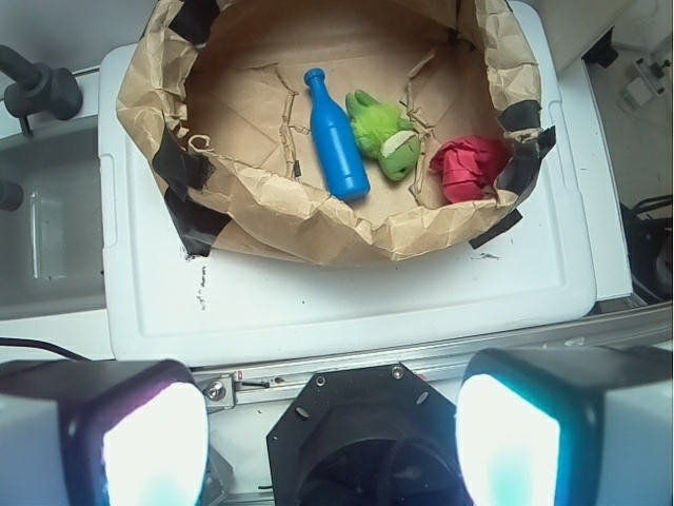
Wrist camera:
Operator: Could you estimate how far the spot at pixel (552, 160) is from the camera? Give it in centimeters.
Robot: About 38.4 cm from the camera.
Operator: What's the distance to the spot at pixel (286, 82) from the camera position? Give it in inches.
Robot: It's 14.5 in away.
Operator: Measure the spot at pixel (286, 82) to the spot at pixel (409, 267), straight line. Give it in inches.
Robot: Around 9.4 in, point to point.
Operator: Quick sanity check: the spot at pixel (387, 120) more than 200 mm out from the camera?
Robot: yes
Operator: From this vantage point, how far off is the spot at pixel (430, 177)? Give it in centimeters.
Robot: Roughly 34.9 cm.
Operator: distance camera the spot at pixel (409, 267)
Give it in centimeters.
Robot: That's 37.4 cm.
